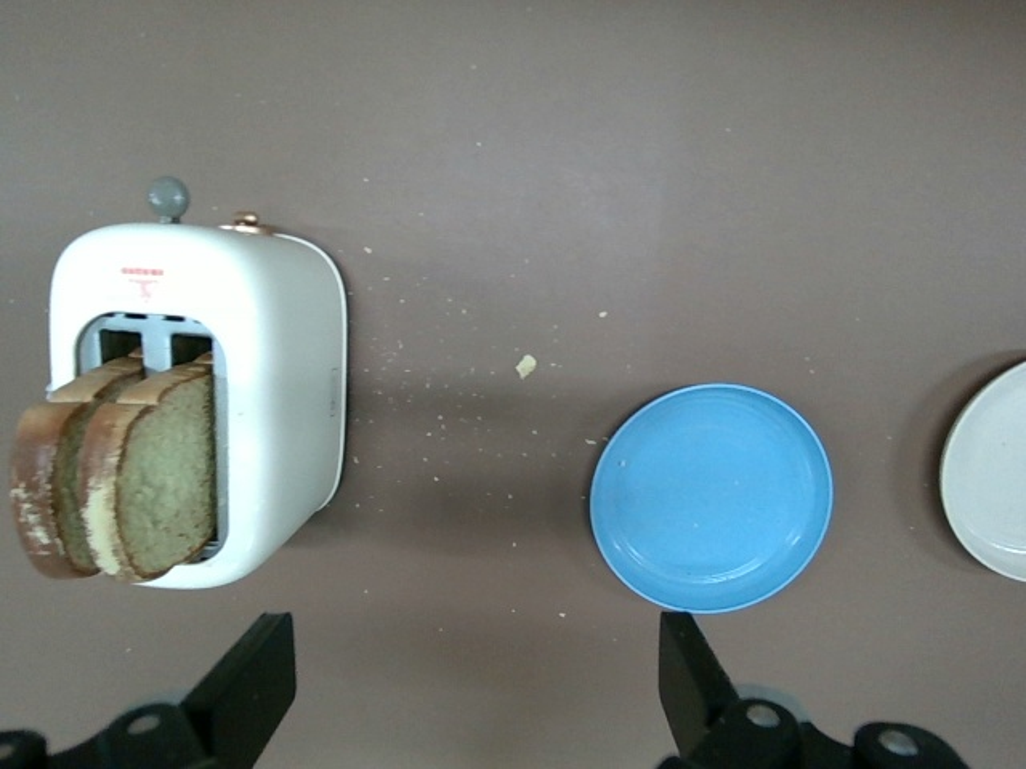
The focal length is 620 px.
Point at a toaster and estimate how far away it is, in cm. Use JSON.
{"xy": [244, 292], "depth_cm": 35.1}
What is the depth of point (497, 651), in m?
0.56
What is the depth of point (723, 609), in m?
0.53
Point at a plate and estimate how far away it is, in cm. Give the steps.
Position in the image: (714, 481)
Endpoints: (592, 498), (832, 498)
Apparent size = 832 - 592 = 240 px
Actual size: about 19.7 cm
Distance from the camera = focal length * actual size / apparent size = 620 * 19.7 / 240 = 50.9 cm
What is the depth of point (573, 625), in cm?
55.7
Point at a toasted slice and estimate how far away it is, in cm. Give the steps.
Position in the image: (48, 441)
Endpoints: (40, 570), (86, 372)
Apparent size = sqrt((86 - 40)^2 + (570 - 372)^2) = 203 px
Actual size: about 10.3 cm
Distance from the camera = focal length * actual size / apparent size = 620 * 10.3 / 203 = 31.5 cm
